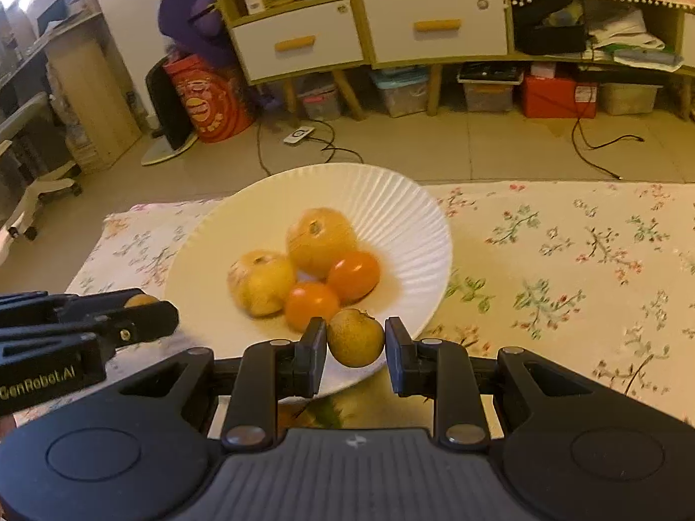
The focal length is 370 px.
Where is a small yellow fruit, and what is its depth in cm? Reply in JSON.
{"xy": [262, 278], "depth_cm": 24.0}
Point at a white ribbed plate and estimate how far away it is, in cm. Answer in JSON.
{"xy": [395, 217], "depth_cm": 27.2}
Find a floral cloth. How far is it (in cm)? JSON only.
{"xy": [629, 285], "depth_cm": 20.8}
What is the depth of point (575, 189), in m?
0.29
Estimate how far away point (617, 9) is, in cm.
67.7
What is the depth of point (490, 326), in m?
0.22
